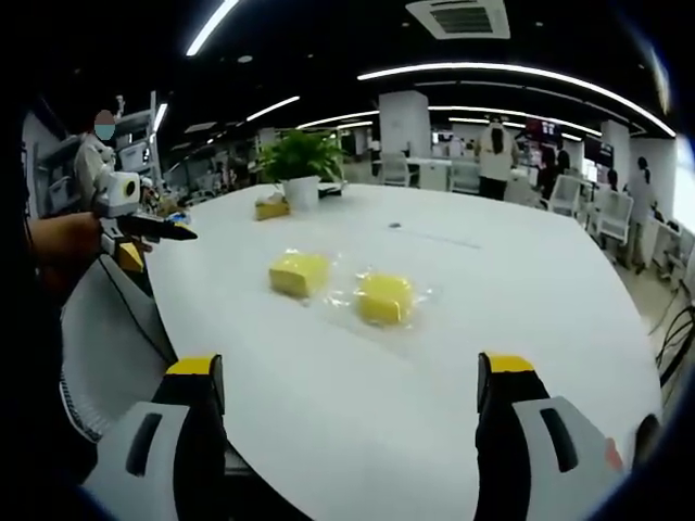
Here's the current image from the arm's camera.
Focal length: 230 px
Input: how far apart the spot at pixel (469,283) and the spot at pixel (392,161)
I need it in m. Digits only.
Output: 3.360
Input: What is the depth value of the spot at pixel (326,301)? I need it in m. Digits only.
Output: 0.357
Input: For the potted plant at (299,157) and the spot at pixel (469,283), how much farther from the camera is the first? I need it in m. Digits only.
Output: 0.420
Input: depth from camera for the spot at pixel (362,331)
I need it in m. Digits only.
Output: 0.292
